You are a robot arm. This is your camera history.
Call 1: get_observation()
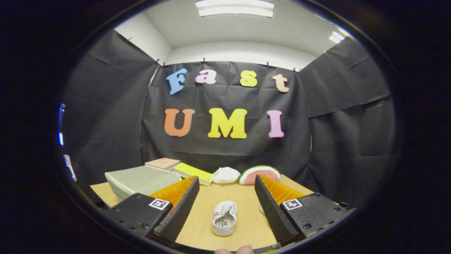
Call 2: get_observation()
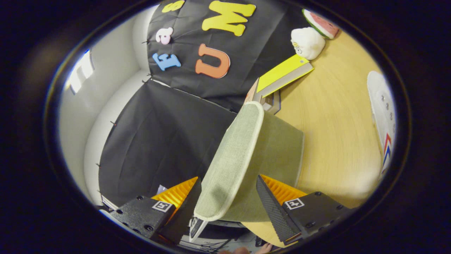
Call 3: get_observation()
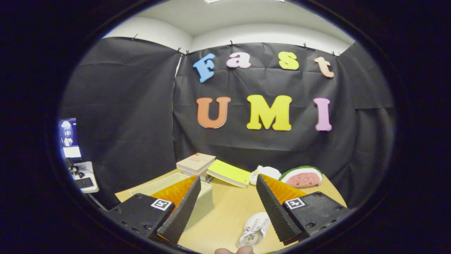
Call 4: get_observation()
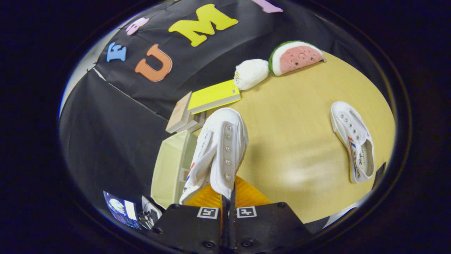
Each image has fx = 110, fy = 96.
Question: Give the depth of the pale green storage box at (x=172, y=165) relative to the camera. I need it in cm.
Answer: 40.6 cm

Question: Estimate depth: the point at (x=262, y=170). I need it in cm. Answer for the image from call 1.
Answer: 67.5 cm

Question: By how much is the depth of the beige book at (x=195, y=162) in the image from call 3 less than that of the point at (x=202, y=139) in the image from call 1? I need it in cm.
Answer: 32.9 cm

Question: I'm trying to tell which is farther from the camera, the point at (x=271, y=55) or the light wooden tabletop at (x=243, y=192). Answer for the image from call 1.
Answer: the point at (x=271, y=55)

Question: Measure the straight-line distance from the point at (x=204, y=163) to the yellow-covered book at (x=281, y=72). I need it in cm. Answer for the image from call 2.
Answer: 100.7 cm

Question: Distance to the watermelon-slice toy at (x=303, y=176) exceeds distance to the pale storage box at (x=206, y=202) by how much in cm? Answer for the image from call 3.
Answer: 16.0 cm

